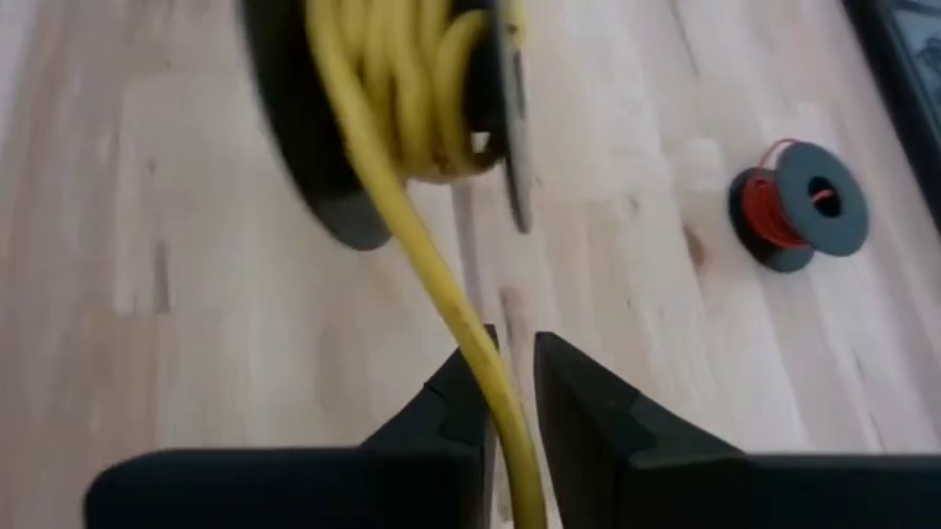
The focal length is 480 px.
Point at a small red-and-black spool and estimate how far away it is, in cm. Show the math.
Position in the image: (799, 213)
Edges: (750, 254), (847, 169)
Span in the image = √((847 − 750)² + (254 − 169)²) = 129 px
True span ≈ 7.0 cm
Depth = focal length × true span / span in the image = 480 × 7.0 / 129 = 26.0 cm
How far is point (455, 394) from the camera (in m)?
0.072
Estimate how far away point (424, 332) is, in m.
0.201
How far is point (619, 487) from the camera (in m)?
0.061
